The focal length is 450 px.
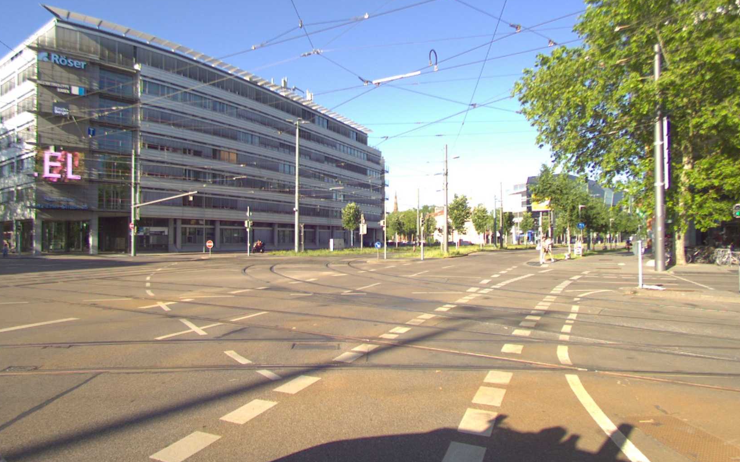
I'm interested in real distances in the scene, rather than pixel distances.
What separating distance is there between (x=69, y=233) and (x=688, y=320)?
6007 centimetres

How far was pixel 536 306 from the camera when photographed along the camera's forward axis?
9.80m

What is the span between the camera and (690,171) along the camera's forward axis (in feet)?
78.4

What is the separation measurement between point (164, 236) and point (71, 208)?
11625 mm

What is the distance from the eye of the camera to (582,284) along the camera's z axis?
45.6 ft

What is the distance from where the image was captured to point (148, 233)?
178 ft

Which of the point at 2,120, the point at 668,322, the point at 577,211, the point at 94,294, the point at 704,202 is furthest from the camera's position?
the point at 2,120

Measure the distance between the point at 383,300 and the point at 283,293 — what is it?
10.5ft

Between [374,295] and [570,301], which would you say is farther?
[374,295]

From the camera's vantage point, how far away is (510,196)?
205ft

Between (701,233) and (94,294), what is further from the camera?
(701,233)

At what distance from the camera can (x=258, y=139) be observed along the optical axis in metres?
67.6

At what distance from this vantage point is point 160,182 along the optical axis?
53513mm

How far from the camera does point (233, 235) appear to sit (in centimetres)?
6469

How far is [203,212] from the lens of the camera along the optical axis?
5799 centimetres

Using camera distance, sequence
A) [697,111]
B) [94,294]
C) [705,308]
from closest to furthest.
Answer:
[705,308] < [94,294] < [697,111]

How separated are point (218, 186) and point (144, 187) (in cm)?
1056

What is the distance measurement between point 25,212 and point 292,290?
4921 centimetres

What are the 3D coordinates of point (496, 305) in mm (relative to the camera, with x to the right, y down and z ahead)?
(2767, 1588, 10145)

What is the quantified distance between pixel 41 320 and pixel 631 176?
30.3m

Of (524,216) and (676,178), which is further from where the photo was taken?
(524,216)

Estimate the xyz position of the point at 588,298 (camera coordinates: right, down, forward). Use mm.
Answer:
(5136, 1557, 11003)

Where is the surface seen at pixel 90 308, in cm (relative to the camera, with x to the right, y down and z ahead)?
(-613, 165, 954)
